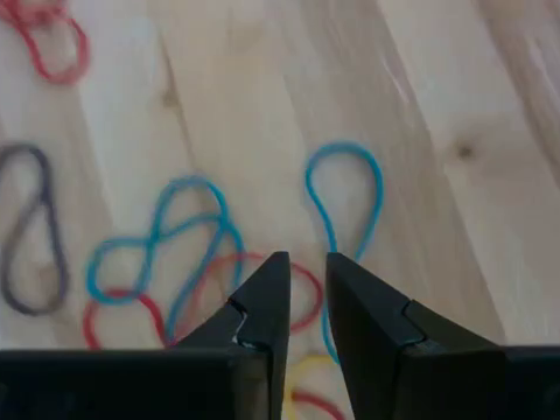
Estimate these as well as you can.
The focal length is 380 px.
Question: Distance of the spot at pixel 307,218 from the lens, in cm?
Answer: Around 14.4 cm.

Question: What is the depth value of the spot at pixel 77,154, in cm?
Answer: Approximately 16.8 cm.

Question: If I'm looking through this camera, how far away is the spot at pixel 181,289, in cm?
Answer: The camera is 15.3 cm from the spot at pixel 181,289.

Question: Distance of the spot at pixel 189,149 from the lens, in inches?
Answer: Depth: 6.2 in.

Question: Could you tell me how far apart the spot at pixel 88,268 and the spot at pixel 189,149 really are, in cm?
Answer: They're about 6.9 cm apart.

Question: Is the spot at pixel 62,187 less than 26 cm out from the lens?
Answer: Yes.

